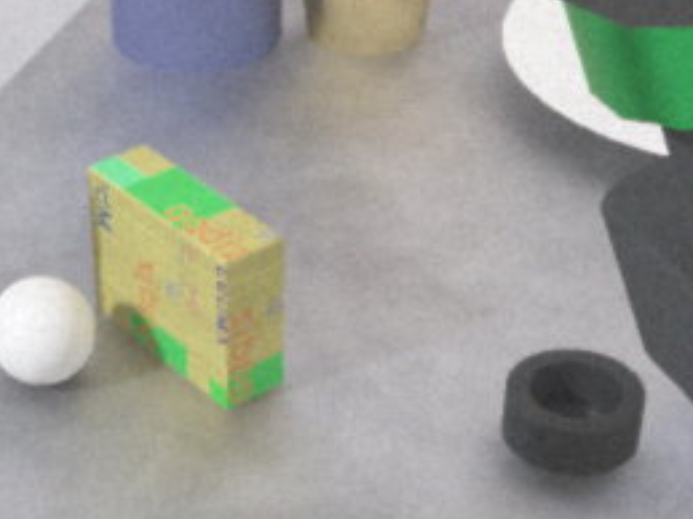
The distance from the camera to the spot at pixel (429, 239) is 79.2 centimetres.
From the lens, the box located at (188, 274) is about 68.2 centimetres away.
Measured point to point, the ball located at (41, 330) and the box located at (188, 274) are 5.7 centimetres apart.
The ball located at (41, 330) appears at a camera distance of 68.1 centimetres.
The distance from the camera to the spot at pixel (111, 81) is 89.5 centimetres.
